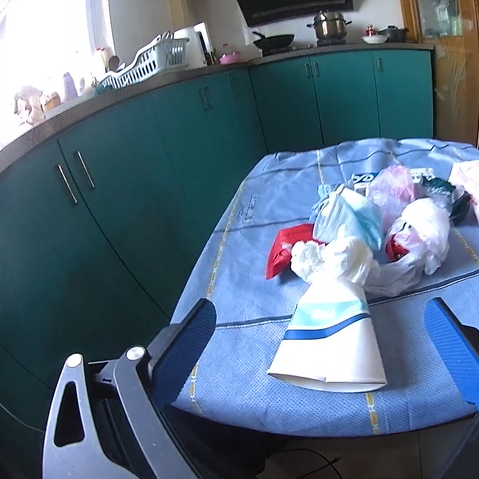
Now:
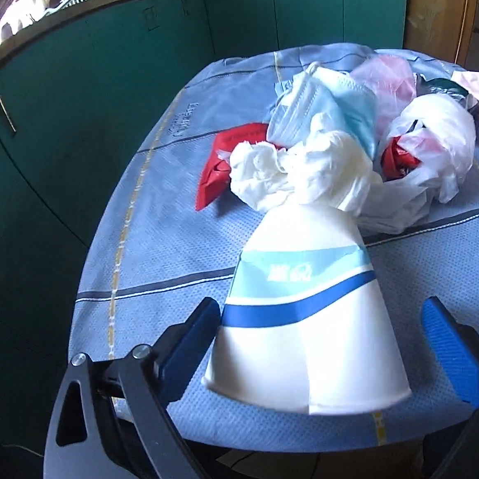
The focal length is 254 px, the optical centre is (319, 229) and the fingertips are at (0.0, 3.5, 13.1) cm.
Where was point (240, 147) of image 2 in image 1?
[298, 245]
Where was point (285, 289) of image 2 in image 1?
[320, 322]
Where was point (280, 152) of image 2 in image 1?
[321, 246]
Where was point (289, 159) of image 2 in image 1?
[325, 253]
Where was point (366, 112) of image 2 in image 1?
[374, 219]
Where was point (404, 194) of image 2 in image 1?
[397, 271]
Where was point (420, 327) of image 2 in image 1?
[405, 352]
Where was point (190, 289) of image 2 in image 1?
[261, 326]
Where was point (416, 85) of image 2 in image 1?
[416, 188]
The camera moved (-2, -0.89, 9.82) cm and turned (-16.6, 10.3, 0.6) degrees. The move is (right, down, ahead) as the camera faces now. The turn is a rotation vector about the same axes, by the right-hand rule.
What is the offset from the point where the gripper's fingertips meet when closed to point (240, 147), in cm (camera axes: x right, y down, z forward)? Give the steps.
Match in image 1: (298, 245)
Lens distortion: too large to triangulate
Depth by eye: about 12.5 cm
Right of the camera: about -4.2 cm
Down from the camera: about -4.3 cm
From the fingertips = (right, down, depth) - fingertips = (-4.2, -4.3, 12.5) - (0.0, 3.5, 13.1) = (-4.2, -7.8, -0.6) cm
Would the fingertips close on that exact spot? no
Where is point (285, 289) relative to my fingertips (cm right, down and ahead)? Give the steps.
Match in image 1: (320, 322)
Lens distortion: too large to triangulate
Depth by eye: about 10.2 cm
Right of the camera = (x - centre x) * depth / focal length = (285 - 319) * 10.2 / 254 = -1.4 cm
Down from the camera = (y - centre y) * depth / focal length = (289 - 229) * 10.2 / 254 = 2.4 cm
From the fingertips = (right, down, depth) - fingertips = (-1.4, 2.4, 10.2) - (0.0, 3.5, 13.1) = (-1.4, -1.1, -2.9) cm
Would the fingertips close on that exact spot? maybe
